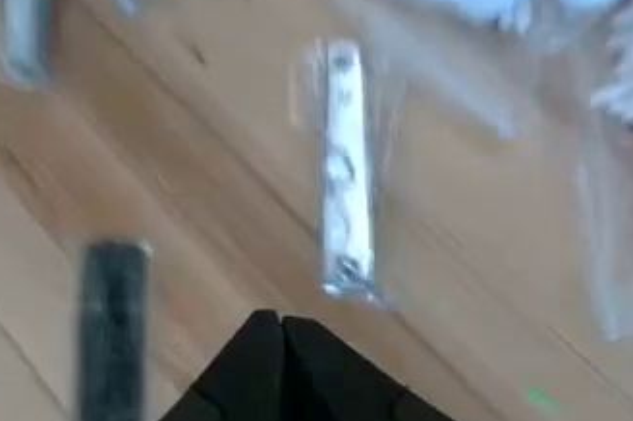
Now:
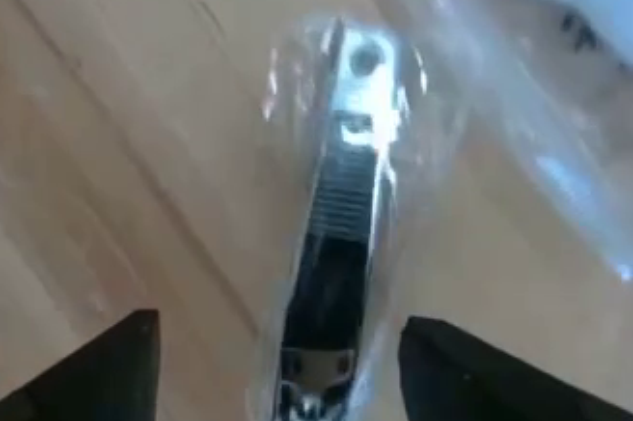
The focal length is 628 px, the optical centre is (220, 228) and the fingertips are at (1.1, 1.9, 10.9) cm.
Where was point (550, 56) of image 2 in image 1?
[445, 36]
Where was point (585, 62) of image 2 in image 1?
[469, 36]
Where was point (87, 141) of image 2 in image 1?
[205, 149]
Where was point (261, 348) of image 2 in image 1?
[316, 243]
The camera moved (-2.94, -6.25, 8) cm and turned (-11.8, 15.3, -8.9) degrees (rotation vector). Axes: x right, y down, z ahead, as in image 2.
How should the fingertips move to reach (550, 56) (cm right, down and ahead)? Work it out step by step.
In image 1: (445, 36)
Lens distortion: small
Without the rotation = (445, 36) rotated by (11.8, -15.3, 8.9) degrees = (316, -73)
Disparity in x = 316 - 550 = -234 px
Pixels from centre = 316 - 220 = 96 px
Depth = (focal length * move right - pixels from centre * move ahead) / disparity = (628 * (-2.94) - 96 * 8) / (-234) = (-1846.32 - 768) / (-234) = -2614.32 / (-234) = 11.2 cm
Right of the camera = (x - centre x) * depth / focal length = (550 - 220) * 11.2 / 628 = 5.9 cm
Down from the camera = (y - centre y) * depth / focal length = (56 - 228) * 11.2 / 628 = -3.1 cm
From the fingertips = (right, down, depth) - fingertips = (5.9, -3.1, 11.2) - (1.1, 1.9, 10.9) = (4.8, -5.0, 0.3) cm
Between the fingers? no
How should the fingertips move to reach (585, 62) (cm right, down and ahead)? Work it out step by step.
In image 1: (469, 36)
Lens distortion: small
Without the rotation = (469, 36) rotated by (11.8, -15.3, 8.9) degrees = (338, -66)
Disparity in x = 338 - 585 = -247 px
Pixels from centre = 338 - 220 = 118 px
Depth = (focal length * move right - pixels from centre * move ahead) / disparity = (628 * (-2.94) - 118 * 8) / (-247) = (-1846.32 - 944) / (-247) = -2790.32 / (-247) = 11.3 cm
Right of the camera = (x - centre x) * depth / focal length = (585 - 220) * 11.3 / 628 = 6.6 cm
Down from the camera = (y - centre y) * depth / focal length = (62 - 228) * 11.3 / 628 = -3.0 cm
From the fingertips = (right, down, depth) - fingertips = (6.6, -3.0, 11.3) - (1.1, 1.9, 10.9) = (5.5, -4.9, 0.4) cm
Between the fingers? no
